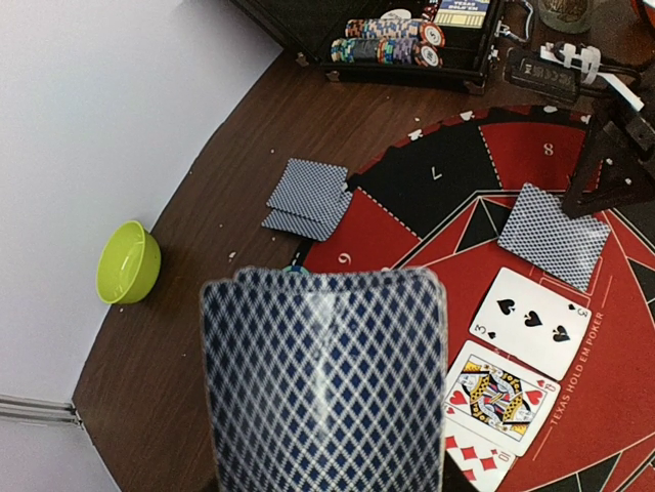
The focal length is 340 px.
the depth at the surface at (x=331, y=79)?
[A] 28.9 cm [B] 20.0 cm [C] 41.7 cm
[C] 41.7 cm
Please tell me the depth of the surface at (x=534, y=339) as seen from the camera.
[A] 7.8 cm [B] 15.8 cm [C] 11.1 cm [D] 22.5 cm
[D] 22.5 cm
Is the surface at (x=381, y=442) nearer the camera than the surface at (x=356, y=114) is?
[A] Yes [B] No
[A] Yes
